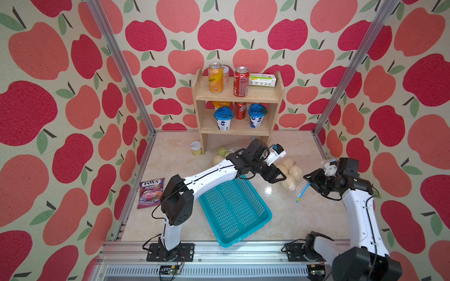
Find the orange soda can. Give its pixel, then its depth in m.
(215, 85), 0.757 m
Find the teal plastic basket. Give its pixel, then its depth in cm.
(235, 211), 87.9 cm
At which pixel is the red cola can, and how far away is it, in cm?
(241, 83), 70.9 cm
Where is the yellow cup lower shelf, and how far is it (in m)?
(217, 104), 0.925 m
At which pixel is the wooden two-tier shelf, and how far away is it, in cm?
(272, 96), 77.9 cm
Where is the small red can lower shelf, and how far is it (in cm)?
(240, 108), 92.3 cm
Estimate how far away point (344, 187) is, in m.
0.55
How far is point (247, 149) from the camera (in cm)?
64.0
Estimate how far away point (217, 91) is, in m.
0.78
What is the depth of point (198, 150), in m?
1.06
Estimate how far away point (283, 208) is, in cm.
89.7
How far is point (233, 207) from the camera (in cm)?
89.1
